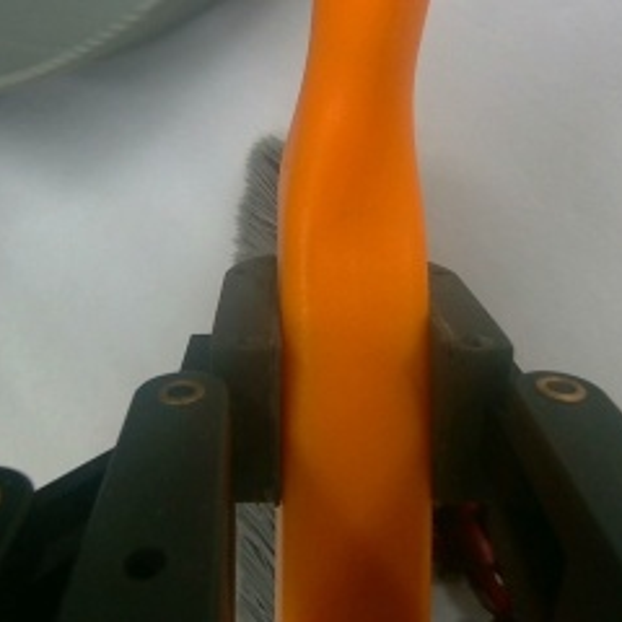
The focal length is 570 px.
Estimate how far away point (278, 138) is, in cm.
14.3
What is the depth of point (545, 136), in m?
0.121
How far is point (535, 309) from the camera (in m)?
0.121
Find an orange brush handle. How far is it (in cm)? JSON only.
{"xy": [353, 286], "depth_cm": 6.8}
